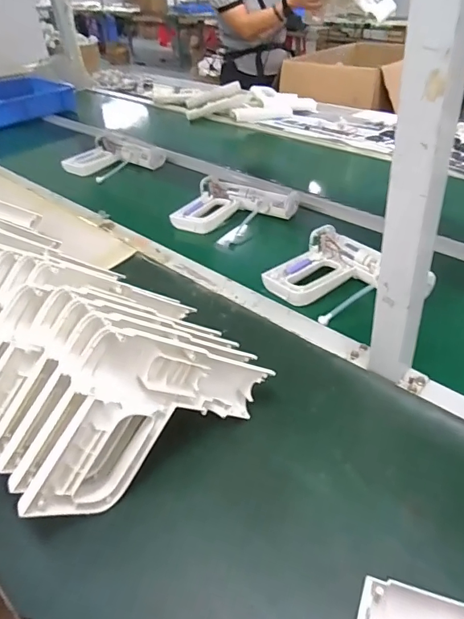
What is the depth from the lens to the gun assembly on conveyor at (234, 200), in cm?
91.1
